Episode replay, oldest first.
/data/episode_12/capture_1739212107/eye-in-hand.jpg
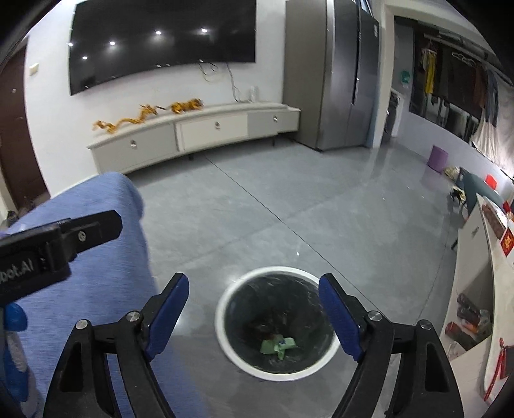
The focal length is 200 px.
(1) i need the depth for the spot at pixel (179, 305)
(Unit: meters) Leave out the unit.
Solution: 0.10
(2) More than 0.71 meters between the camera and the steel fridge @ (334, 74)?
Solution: Yes.
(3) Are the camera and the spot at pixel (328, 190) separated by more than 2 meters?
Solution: No.
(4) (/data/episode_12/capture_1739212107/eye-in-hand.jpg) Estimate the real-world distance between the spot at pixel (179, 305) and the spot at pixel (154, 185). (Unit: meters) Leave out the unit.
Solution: 1.35
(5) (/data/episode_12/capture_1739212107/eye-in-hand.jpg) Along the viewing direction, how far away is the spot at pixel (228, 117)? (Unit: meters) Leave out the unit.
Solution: 1.38
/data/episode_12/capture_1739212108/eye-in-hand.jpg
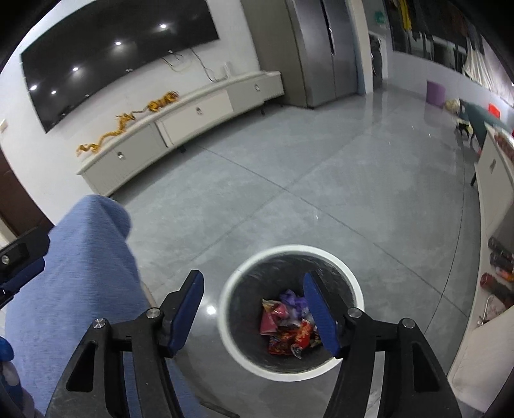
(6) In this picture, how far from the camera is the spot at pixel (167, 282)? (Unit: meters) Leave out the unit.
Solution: 0.70
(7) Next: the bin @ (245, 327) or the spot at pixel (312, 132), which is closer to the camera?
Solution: bin @ (245, 327)
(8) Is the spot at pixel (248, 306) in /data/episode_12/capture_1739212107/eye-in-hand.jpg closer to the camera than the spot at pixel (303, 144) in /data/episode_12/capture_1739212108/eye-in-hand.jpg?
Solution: Yes.
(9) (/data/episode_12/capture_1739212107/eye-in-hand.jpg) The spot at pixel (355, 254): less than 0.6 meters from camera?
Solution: No.
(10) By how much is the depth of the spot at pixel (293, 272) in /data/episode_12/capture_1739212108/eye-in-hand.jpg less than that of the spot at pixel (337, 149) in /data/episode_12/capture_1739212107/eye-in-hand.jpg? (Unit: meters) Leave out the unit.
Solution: 1.50
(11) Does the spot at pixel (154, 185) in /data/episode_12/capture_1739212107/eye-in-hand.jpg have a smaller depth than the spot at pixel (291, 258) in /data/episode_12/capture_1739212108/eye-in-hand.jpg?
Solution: No.
